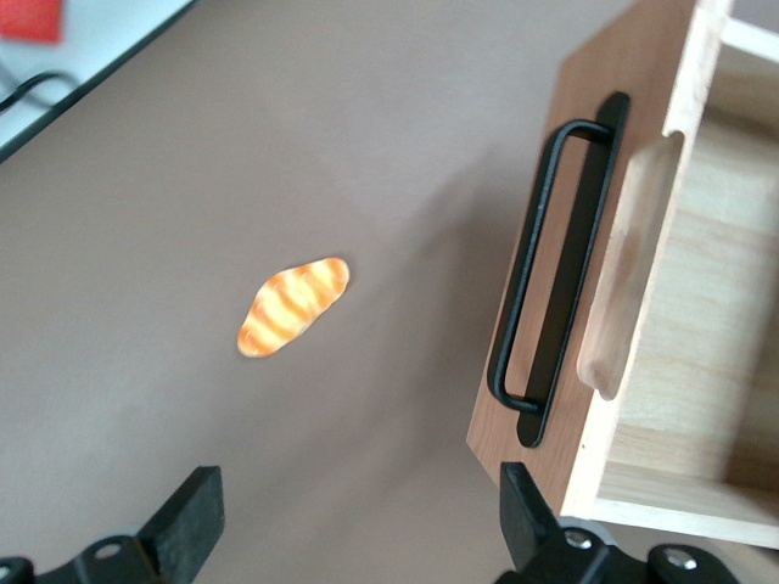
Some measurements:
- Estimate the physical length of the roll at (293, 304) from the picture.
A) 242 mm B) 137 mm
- B)
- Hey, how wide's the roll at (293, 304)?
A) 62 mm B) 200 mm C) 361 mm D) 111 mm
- A)
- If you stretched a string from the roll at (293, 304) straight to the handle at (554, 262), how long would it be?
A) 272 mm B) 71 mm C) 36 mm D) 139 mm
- A)
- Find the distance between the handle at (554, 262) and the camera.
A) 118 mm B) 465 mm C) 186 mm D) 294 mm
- D)
